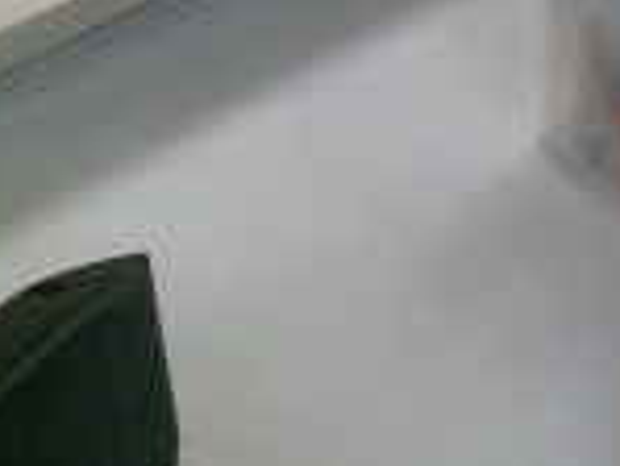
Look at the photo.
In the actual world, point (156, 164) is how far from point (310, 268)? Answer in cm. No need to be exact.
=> Measured in 3D, the distance from point (156, 164) to point (310, 268) is 5 cm.
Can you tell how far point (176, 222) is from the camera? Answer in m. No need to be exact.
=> From where the picture was taken, point (176, 222) is about 0.20 m away.
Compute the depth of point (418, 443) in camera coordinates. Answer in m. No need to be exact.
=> The range from the camera to point (418, 443) is 0.16 m.
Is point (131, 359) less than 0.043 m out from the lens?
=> No.
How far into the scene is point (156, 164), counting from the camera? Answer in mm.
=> Point (156, 164) sits 210 mm from the camera.
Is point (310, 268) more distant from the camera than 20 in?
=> No.
